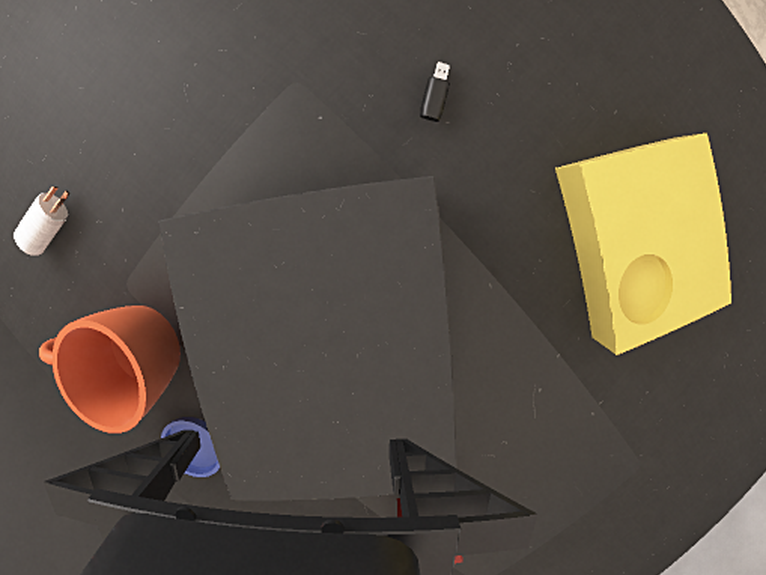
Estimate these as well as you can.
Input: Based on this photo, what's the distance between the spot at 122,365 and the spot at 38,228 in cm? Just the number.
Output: 13
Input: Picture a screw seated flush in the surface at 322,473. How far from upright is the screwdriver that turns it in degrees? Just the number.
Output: 0
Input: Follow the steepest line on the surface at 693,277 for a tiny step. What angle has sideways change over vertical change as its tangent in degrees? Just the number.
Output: 90
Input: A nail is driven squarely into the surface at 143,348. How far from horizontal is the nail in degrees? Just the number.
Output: 3
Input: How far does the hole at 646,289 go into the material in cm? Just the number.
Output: 1
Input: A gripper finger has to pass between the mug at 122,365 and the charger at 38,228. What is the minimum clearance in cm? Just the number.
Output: 7
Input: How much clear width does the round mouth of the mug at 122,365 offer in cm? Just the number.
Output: 7
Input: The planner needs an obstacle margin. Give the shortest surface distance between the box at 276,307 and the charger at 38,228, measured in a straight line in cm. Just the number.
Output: 13
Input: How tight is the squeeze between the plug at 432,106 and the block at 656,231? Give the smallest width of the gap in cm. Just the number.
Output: 9
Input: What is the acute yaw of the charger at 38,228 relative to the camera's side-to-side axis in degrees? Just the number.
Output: 37
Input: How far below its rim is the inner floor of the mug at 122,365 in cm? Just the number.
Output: 6
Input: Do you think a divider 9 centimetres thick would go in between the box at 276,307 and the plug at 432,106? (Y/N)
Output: N
